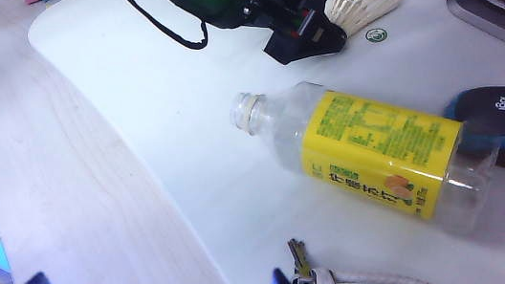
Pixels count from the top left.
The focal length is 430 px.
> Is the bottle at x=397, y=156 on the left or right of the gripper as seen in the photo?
Right.
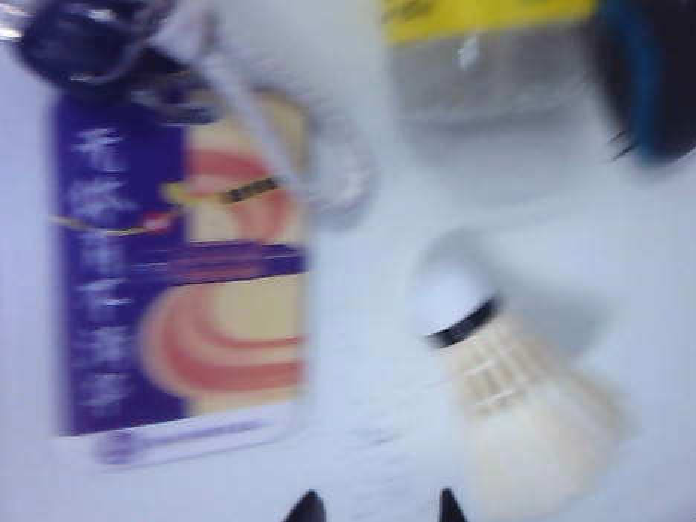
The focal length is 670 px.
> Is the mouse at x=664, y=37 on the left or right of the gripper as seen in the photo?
Right.
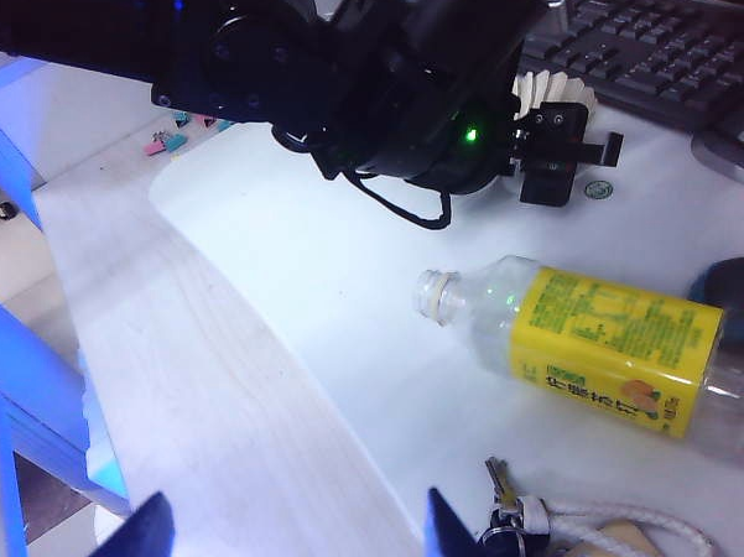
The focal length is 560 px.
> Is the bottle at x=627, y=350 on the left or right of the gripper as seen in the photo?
Right.
